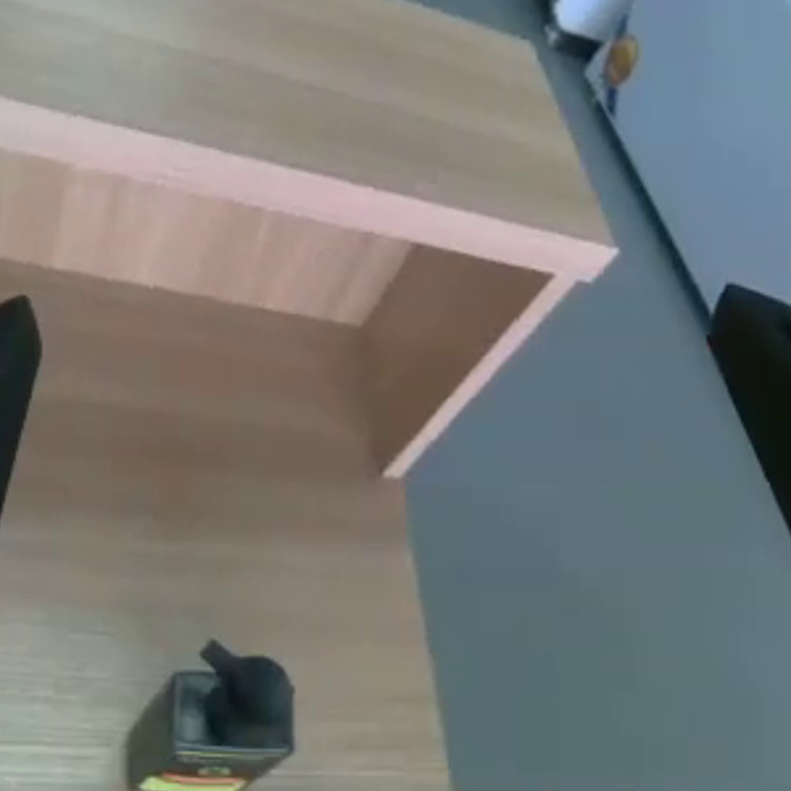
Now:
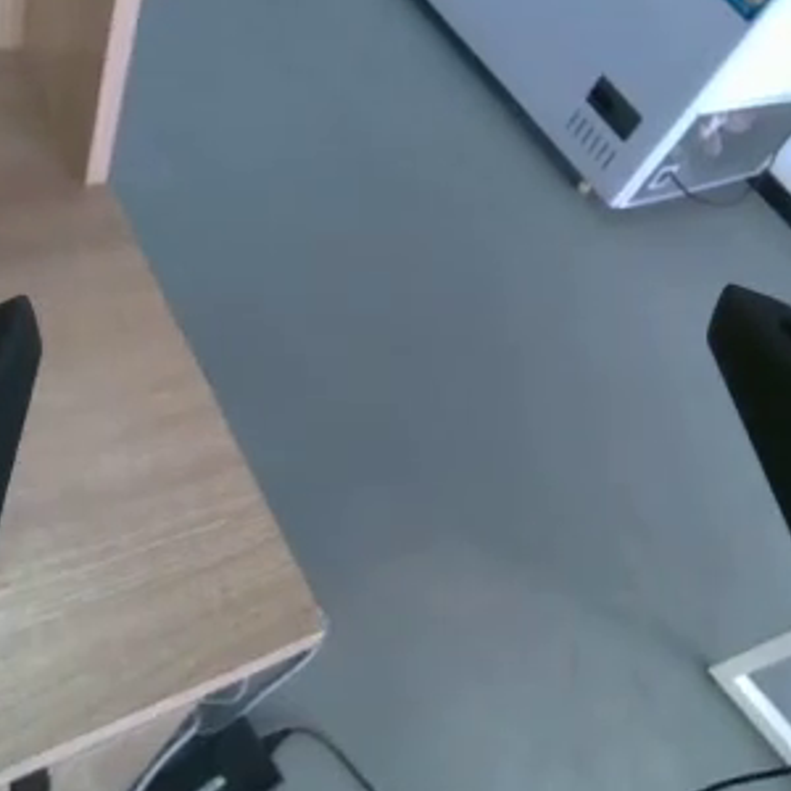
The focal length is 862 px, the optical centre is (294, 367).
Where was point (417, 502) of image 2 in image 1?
[536, 783]
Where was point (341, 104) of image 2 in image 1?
[582, 349]
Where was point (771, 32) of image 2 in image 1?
out of view
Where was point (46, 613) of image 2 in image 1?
out of view
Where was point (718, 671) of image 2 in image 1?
out of view
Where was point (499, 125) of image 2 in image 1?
[733, 417]
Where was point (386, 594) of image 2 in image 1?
out of view
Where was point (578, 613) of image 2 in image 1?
out of view
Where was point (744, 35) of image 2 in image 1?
out of view
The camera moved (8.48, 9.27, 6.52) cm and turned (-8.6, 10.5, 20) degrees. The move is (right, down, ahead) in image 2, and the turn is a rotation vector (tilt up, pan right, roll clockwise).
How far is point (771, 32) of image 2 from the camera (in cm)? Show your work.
Match in image 1: out of view, so can't triangulate
Estimated depth ≈ 153.4 cm
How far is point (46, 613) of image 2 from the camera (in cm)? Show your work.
Match in image 1: out of view, so can't triangulate
Estimated depth ≈ 38.8 cm
